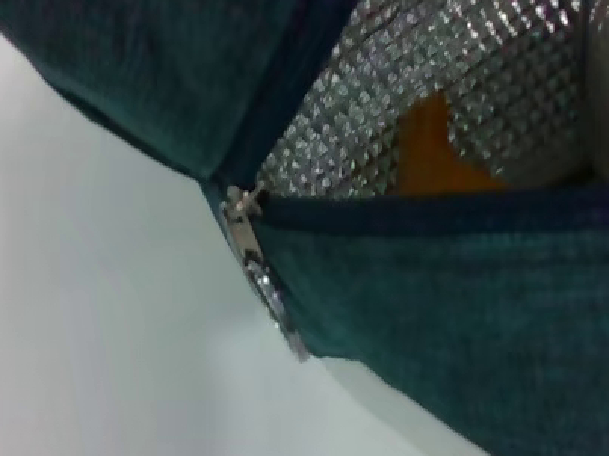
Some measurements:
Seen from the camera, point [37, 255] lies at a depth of 28.6 centimeters.
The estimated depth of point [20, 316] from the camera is 28.0 centimeters.
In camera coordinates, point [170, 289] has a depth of 26.9 centimeters.
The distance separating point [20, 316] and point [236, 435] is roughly 8.0 centimeters.
